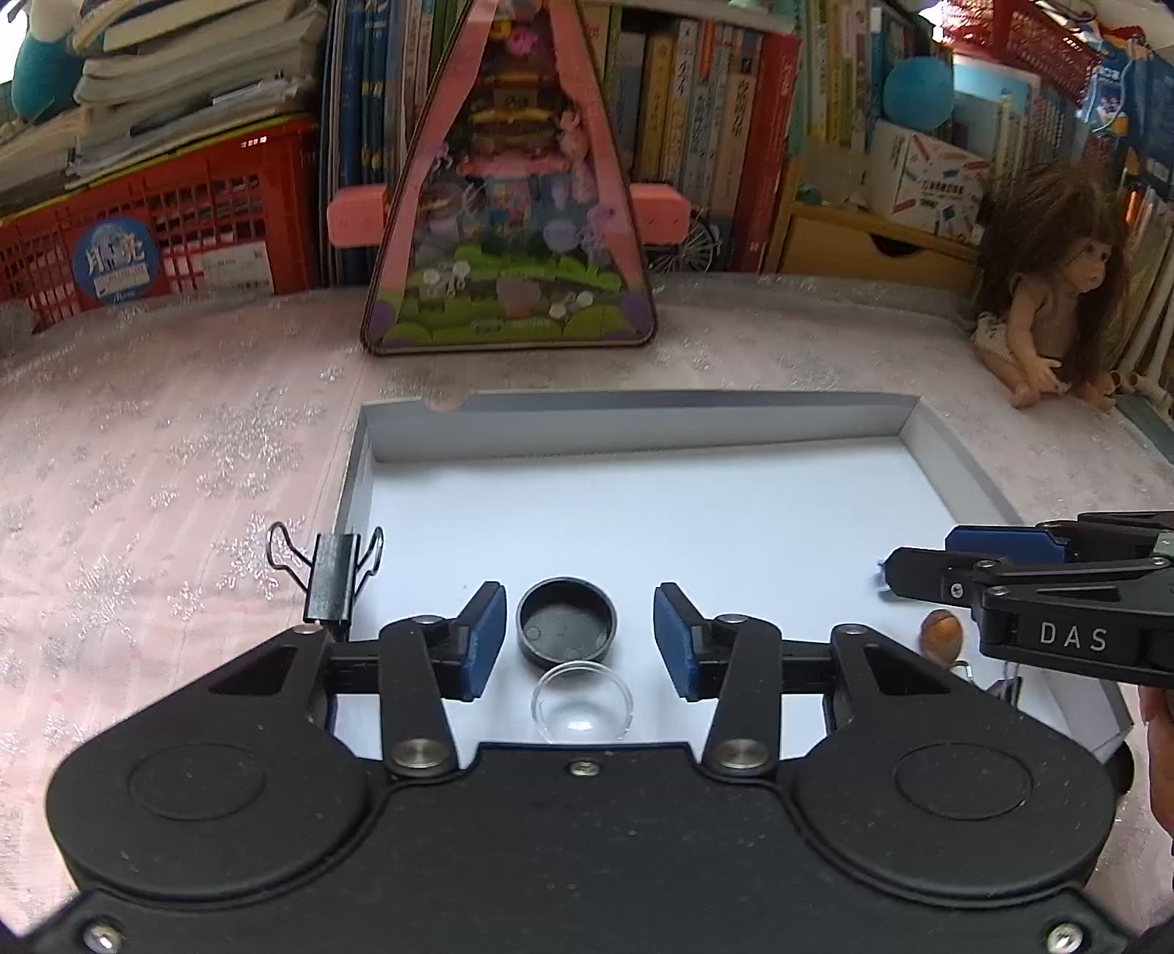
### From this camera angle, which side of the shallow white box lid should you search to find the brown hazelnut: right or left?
right

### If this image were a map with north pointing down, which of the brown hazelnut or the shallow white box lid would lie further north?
the brown hazelnut

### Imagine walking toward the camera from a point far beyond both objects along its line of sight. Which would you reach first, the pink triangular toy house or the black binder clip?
the pink triangular toy house

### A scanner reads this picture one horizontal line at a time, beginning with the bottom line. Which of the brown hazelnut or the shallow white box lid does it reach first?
the brown hazelnut

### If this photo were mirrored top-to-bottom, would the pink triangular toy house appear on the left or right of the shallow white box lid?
left

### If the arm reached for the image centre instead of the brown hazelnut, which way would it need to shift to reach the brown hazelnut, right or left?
right

